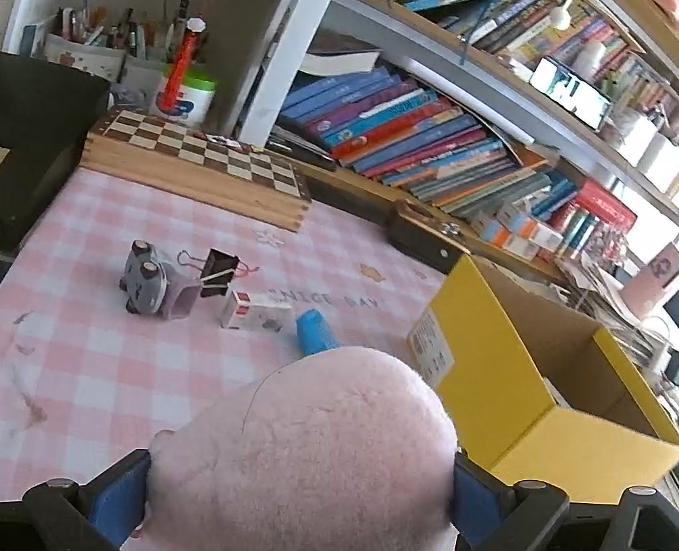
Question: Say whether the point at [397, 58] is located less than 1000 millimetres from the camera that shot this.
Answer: yes

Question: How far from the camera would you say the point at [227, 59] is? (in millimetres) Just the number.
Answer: 862

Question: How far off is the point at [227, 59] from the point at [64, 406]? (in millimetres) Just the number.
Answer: 763

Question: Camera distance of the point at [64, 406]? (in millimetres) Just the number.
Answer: 272

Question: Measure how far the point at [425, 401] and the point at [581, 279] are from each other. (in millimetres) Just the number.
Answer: 888

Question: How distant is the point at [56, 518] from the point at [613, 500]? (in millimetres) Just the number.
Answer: 504

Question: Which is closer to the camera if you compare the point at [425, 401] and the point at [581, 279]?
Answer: point at [425, 401]

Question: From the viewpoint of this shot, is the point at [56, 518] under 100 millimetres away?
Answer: yes

